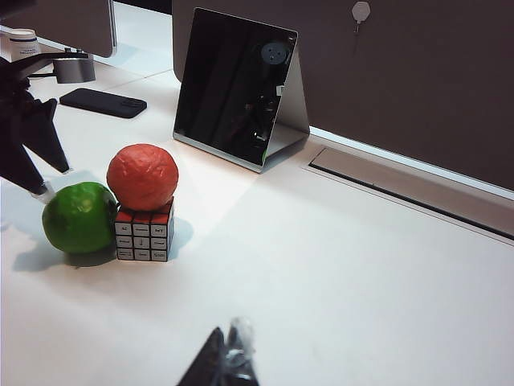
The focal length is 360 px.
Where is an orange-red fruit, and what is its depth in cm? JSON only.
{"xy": [141, 172], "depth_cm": 38.2}
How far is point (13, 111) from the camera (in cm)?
31.7
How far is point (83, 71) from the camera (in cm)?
34.6
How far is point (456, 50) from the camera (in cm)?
59.8
